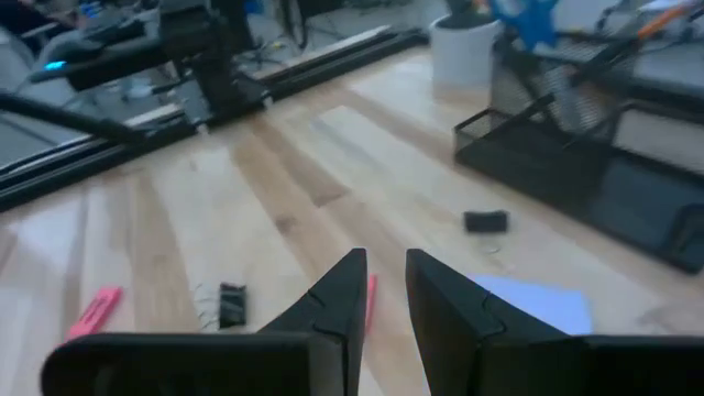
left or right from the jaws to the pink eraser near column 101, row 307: left
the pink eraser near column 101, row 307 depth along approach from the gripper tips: 146 mm
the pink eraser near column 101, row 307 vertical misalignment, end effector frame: down: 130 mm
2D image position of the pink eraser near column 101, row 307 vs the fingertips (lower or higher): lower
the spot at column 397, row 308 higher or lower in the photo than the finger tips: lower
